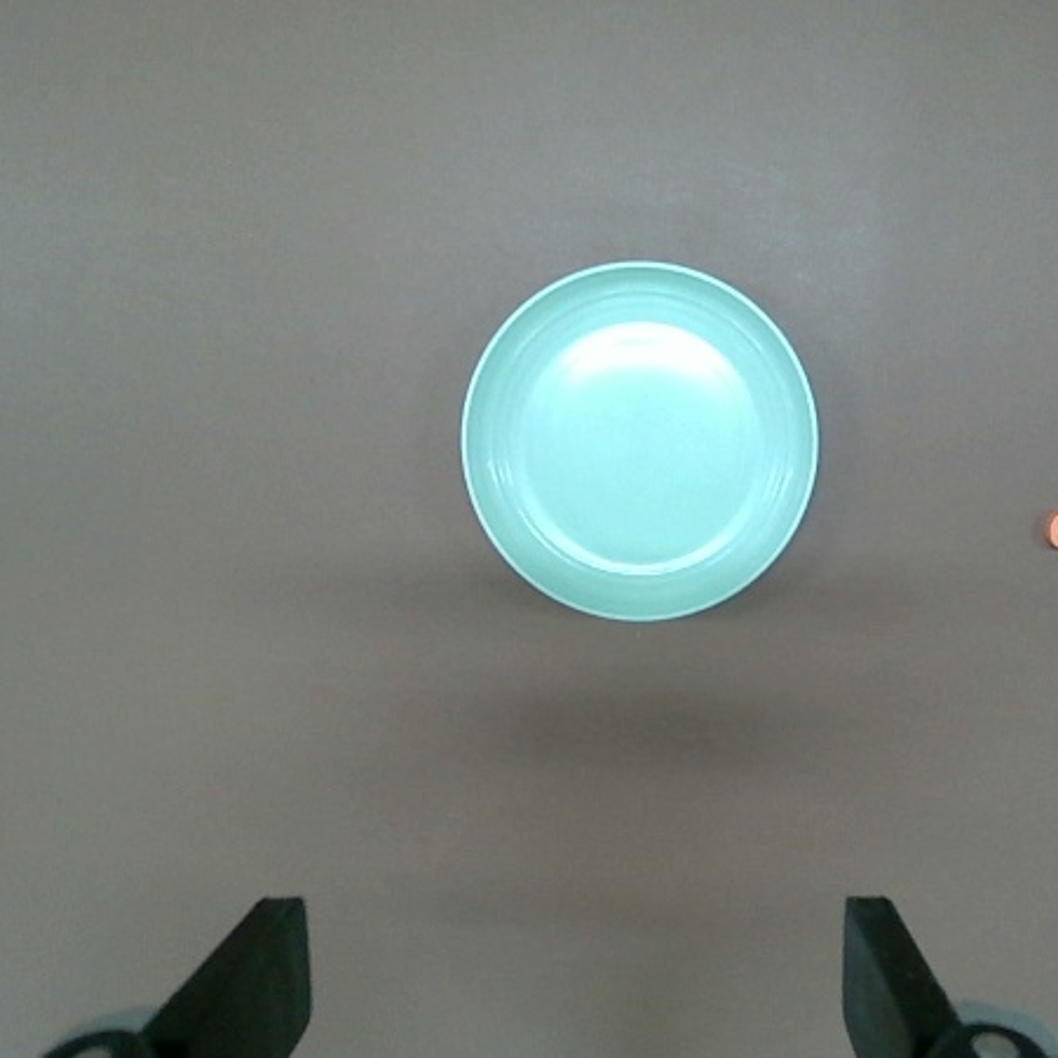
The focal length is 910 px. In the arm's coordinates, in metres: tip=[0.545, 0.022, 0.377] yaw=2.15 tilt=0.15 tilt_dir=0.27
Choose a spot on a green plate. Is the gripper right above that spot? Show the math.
Green plate: pixel (641, 411)
Spot straight below the gripper: (646, 532)
Gap right in the image ≈ -0.001 m
Gap up in the image ≈ 0.070 m
Image right, in the arm's axes = (cos(yaw), sin(yaw)) = (cos(2.15), sin(2.15)) = (-0.547, 0.837)
Image up, in the arm's axes = (-sin(yaw), cos(yaw)) = (-0.837, -0.547)
Move = gap right * image right + gap up * image up = -0.001 * (-0.547, 0.837) + 0.070 * (-0.837, -0.547) = (-0.058, -0.039) m
New position = tip + move = (0.545, 0.022) + (-0.058, -0.039) = (0.487, -0.017) m
Length of the move = sqrt((-0.058)^2 + (-0.039)^2) = 0.070 m
Lined up (within 0.02 m)? 0.070 >= 0.02, so no
